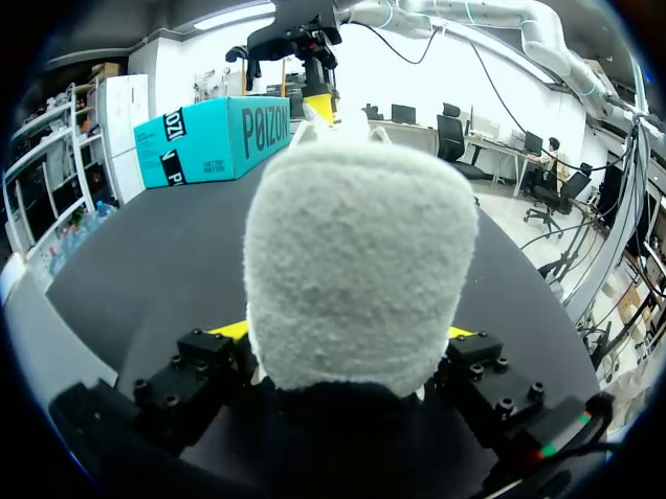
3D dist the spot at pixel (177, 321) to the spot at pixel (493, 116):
411 cm
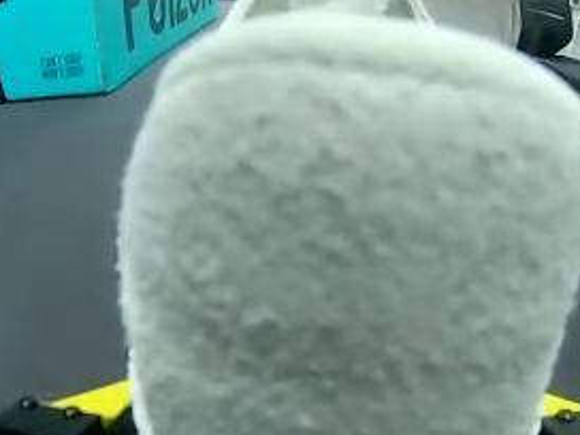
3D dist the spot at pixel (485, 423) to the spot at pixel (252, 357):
3 cm
